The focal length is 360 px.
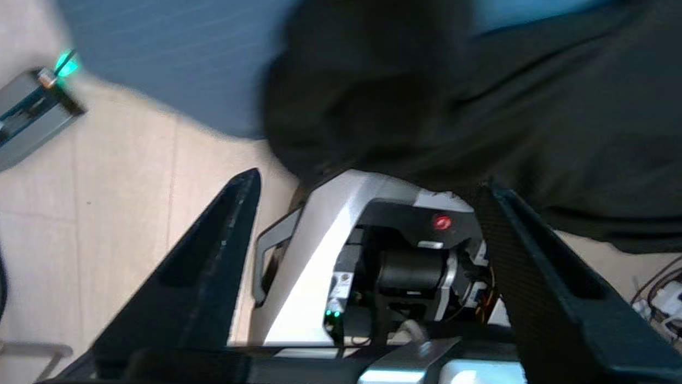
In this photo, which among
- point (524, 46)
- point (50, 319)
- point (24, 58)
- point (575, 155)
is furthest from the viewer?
point (50, 319)

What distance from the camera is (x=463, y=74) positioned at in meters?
0.166

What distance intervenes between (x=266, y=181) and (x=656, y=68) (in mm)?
677

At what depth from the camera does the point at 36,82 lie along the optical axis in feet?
1.989

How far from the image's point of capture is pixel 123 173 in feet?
2.389

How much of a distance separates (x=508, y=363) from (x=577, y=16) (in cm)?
28.0

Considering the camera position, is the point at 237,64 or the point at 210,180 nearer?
the point at 237,64

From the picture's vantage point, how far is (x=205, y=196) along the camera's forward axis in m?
0.767

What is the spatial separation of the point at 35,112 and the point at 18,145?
75mm

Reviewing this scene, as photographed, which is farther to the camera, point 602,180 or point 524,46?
point 602,180

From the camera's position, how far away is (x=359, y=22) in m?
0.159

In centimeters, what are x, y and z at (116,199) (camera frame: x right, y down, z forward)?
(-47.4, 1.5, 74.8)

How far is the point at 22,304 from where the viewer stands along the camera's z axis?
2.684 feet

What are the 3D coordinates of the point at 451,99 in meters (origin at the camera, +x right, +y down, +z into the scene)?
(0.055, -0.046, 0.178)

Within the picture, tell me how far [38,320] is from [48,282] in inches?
4.57

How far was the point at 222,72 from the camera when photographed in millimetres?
196

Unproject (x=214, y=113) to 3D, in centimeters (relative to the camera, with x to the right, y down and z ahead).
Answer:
(-8.1, -5.0, 22.9)

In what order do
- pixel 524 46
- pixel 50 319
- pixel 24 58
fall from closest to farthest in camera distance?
1. pixel 524 46
2. pixel 24 58
3. pixel 50 319

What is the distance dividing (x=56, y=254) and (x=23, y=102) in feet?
1.142

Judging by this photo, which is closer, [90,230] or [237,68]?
[237,68]

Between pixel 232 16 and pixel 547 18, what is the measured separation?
14.5cm

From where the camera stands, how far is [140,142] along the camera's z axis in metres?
0.709

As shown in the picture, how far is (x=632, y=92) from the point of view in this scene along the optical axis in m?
0.182
